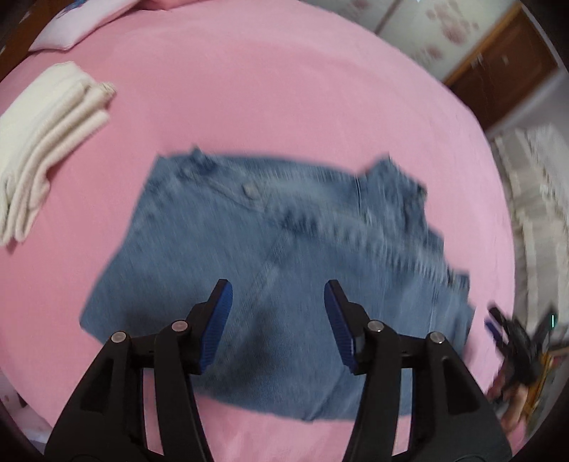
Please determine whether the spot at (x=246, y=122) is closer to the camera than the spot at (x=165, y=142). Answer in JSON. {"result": false}
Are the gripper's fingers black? Yes, the gripper's fingers are black.
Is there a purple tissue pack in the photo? No, there isn't.
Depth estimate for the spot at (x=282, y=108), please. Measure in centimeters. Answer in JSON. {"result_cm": 35.2}
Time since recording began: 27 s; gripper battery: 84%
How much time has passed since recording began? 27 s
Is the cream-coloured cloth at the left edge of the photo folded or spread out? The cream-coloured cloth is folded.
